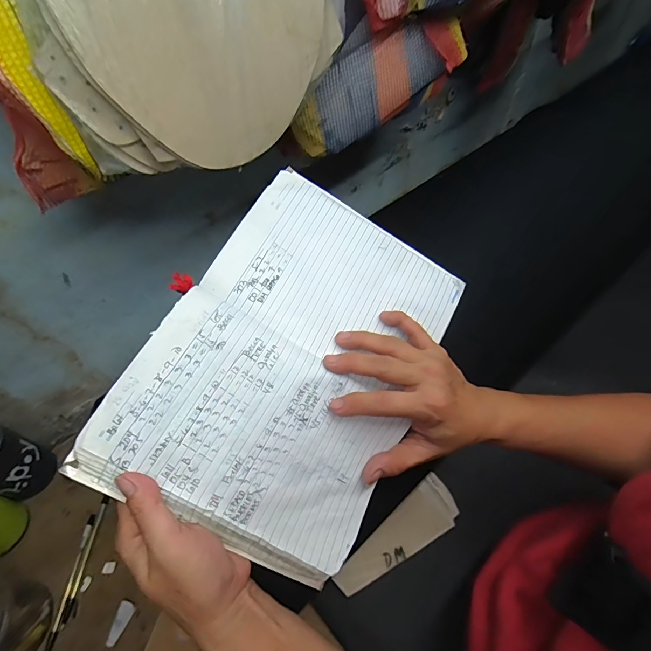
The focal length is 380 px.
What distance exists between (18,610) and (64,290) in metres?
0.36

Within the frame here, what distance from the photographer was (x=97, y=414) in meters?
0.22

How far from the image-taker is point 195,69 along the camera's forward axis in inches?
10.01

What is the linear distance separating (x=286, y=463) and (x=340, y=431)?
48mm

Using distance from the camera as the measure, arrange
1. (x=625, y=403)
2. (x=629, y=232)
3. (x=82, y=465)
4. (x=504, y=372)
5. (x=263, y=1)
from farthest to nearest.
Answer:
1. (x=504, y=372)
2. (x=629, y=232)
3. (x=625, y=403)
4. (x=263, y=1)
5. (x=82, y=465)

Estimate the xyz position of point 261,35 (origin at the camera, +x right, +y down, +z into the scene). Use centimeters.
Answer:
(-4.6, -20.7, 27.0)

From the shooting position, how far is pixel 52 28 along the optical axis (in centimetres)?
21.1

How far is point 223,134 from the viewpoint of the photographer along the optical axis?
290mm

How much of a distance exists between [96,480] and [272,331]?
14.5cm

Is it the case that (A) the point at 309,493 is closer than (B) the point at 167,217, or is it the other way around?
(A) the point at 309,493

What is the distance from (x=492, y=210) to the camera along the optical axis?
84.7cm

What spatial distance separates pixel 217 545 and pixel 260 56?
33.6 centimetres

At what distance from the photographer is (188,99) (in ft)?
0.86

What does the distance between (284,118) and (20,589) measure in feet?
1.93

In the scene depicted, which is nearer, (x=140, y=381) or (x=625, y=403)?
(x=140, y=381)

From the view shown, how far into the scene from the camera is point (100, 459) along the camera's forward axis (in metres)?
0.22

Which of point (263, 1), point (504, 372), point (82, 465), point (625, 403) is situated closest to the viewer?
point (82, 465)

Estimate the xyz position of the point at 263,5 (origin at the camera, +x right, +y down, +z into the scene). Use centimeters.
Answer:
(-4.3, -22.1, 26.2)

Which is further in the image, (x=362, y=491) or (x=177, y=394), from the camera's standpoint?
(x=362, y=491)

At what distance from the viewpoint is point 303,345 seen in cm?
29.8

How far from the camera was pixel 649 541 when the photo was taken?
229 mm

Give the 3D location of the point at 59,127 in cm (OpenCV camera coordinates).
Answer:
(-17.3, -12.8, 24.6)

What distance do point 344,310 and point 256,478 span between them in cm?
14.7
